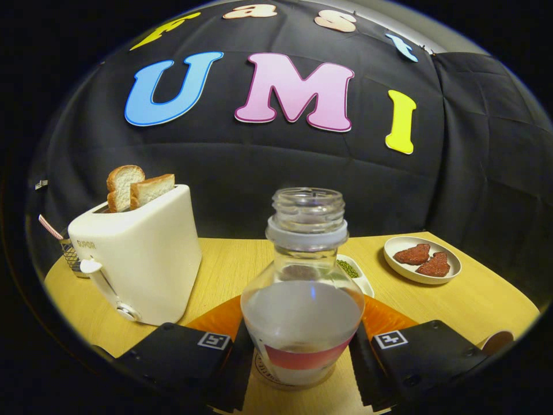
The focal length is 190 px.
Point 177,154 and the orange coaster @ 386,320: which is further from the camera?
point 177,154
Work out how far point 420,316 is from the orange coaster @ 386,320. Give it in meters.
approx. 0.220 m
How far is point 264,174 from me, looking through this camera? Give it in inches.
approx. 20.2 in
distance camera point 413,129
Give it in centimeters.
approx. 57.1 cm
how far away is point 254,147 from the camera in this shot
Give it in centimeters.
approx. 48.7 cm
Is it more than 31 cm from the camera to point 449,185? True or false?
true
